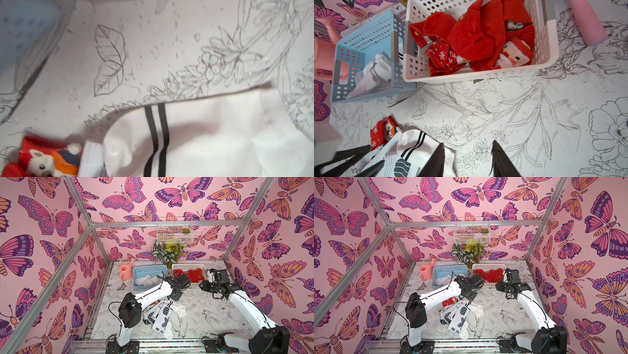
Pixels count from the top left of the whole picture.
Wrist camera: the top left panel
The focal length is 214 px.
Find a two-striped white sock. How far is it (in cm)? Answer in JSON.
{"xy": [212, 145], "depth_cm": 20.7}
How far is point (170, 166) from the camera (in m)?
0.19
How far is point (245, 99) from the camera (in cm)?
19.6
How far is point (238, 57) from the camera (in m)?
0.19
